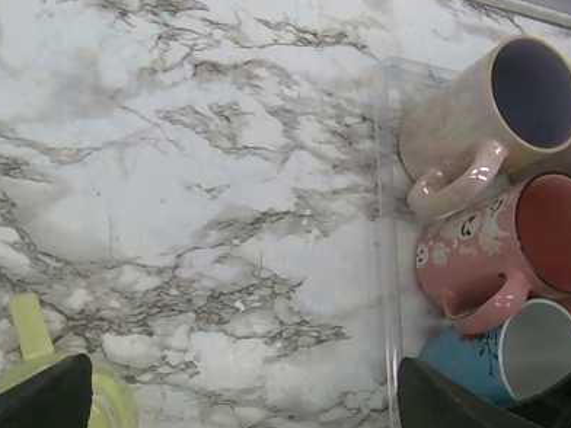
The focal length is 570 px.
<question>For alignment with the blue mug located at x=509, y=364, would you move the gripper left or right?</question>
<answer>right</answer>
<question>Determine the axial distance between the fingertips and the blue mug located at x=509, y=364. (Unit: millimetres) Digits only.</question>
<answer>139</answer>
